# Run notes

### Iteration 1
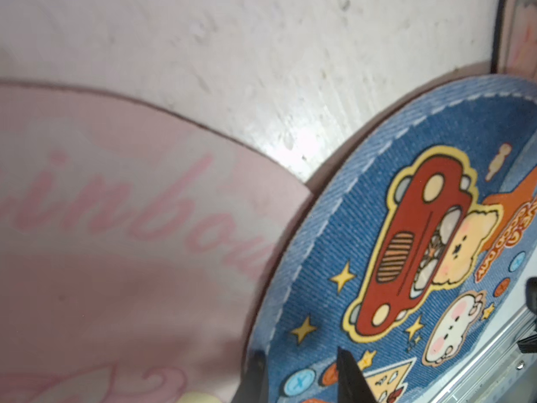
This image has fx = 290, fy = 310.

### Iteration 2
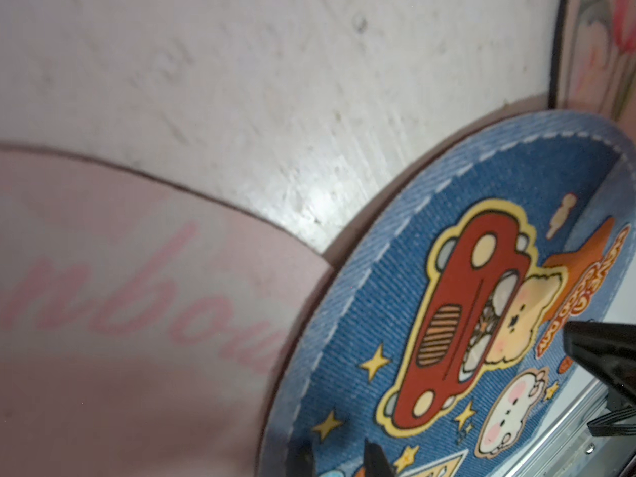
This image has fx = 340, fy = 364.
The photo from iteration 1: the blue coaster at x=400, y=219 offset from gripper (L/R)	3.5 cm right
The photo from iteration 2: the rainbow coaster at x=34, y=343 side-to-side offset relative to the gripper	4.8 cm left
